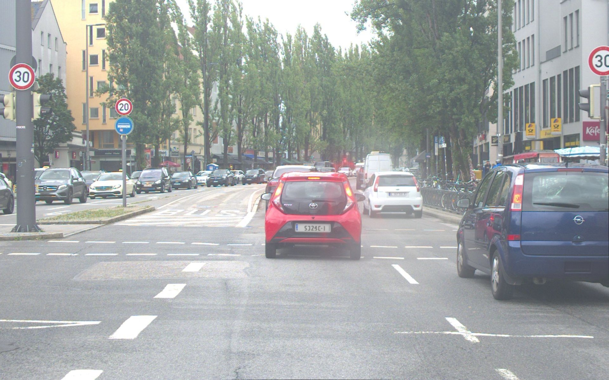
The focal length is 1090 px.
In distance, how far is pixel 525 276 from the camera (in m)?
11.8

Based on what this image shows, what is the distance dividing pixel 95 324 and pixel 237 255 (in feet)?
26.1

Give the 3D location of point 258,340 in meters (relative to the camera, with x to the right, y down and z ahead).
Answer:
(-0.39, 1.35, 9.59)

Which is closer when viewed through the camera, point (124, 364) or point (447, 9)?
point (124, 364)

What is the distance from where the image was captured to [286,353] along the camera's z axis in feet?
29.3

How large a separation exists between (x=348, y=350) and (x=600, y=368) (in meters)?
2.05

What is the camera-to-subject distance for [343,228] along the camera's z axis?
688 inches

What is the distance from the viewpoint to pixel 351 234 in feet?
57.3

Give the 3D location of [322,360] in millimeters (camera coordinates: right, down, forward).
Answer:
(157, 1377, 8652)

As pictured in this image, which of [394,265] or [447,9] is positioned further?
[447,9]

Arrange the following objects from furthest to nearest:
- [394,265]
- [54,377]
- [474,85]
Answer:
[474,85]
[394,265]
[54,377]

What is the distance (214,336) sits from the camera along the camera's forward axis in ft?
32.0

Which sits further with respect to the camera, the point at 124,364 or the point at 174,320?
the point at 174,320

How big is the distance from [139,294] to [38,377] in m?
4.90

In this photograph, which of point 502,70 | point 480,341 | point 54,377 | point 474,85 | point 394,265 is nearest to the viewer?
point 54,377

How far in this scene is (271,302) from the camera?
12.2 metres

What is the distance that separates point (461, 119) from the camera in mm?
65853

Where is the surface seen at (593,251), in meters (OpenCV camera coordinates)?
(3.11, 0.70, 11.62)

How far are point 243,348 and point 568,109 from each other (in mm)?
69619

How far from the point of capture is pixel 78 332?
33.0 feet

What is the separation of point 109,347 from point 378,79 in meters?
58.9

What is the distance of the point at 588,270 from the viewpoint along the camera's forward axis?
11.6m

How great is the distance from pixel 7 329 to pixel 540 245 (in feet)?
18.2
